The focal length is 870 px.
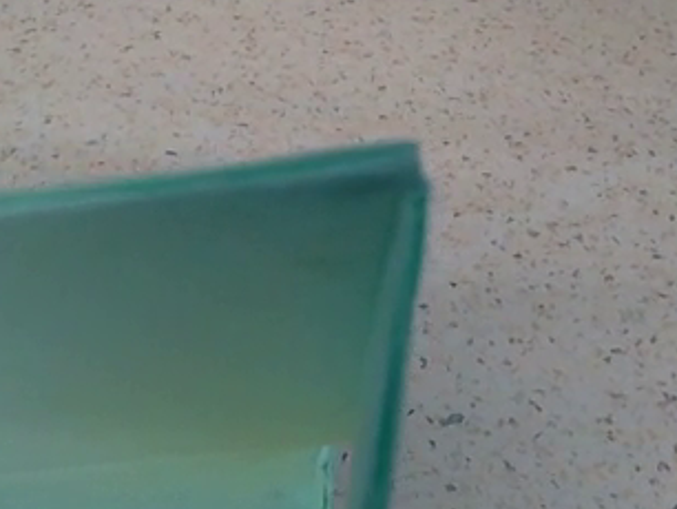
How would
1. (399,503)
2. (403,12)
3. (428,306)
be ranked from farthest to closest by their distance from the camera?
(403,12) → (428,306) → (399,503)

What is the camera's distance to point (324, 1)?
0.386 metres

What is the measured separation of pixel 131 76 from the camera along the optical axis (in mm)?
338

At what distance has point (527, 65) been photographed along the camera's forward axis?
36.9cm

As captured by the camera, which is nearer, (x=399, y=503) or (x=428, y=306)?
(x=399, y=503)

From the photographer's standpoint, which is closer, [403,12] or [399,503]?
[399,503]

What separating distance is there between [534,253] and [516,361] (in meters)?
0.047

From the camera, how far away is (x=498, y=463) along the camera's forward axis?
242 millimetres

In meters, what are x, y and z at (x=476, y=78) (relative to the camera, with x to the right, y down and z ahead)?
(0.056, -0.072, 0.360)

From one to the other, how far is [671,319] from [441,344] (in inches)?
3.08

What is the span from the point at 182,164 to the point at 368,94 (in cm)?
8.3

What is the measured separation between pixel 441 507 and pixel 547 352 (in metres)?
0.065

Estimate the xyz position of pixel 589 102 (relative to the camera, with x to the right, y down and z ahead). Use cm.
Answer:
(10.1, -6.1, 35.6)

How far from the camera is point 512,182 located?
0.319m

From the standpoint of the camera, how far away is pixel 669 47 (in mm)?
389

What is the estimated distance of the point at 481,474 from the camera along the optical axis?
23.9 cm

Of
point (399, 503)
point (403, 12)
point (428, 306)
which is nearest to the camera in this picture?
point (399, 503)

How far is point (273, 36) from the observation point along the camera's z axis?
365 mm

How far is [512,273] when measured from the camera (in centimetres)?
29.0

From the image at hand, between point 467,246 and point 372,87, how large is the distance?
0.289 ft

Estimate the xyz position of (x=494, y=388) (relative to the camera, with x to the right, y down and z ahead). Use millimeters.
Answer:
(46, 40, 258)

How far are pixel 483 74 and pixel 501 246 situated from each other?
9.6 centimetres
